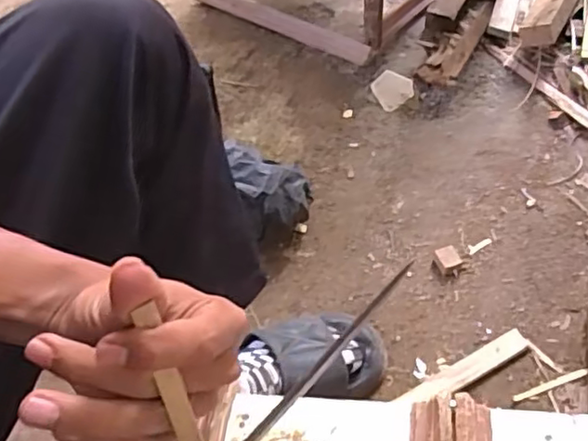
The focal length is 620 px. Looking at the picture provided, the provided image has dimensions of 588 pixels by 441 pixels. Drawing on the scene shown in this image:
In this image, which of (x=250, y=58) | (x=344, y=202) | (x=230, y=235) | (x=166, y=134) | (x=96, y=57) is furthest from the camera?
(x=250, y=58)

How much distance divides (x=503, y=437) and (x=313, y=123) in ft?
2.413

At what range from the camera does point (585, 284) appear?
2.731 ft

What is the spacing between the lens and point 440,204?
0.958m

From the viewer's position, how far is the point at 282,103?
1121 millimetres

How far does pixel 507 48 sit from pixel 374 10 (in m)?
0.279

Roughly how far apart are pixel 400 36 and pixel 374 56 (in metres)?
0.082

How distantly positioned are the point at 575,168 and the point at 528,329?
325mm

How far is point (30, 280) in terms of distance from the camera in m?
0.365

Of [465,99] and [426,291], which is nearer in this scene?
[426,291]

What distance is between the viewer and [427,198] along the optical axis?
3.184 feet

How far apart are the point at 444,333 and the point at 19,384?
536 millimetres

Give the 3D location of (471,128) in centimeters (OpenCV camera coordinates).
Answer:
(31.4, -16.3, 105.0)

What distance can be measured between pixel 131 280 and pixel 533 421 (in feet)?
1.055

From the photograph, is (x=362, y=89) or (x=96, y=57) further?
(x=362, y=89)

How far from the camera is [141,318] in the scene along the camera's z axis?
277 millimetres

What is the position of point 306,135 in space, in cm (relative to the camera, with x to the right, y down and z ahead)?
(2.3, -14.8, 107.0)

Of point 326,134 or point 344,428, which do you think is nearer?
point 344,428

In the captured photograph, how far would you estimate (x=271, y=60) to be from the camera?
46.43 inches

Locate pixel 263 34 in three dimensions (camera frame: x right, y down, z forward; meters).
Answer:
(-0.059, -0.374, 1.247)

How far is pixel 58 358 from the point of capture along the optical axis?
0.295 meters

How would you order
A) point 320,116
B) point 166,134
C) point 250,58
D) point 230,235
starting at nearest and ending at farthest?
point 166,134
point 230,235
point 320,116
point 250,58

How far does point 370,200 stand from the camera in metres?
0.989
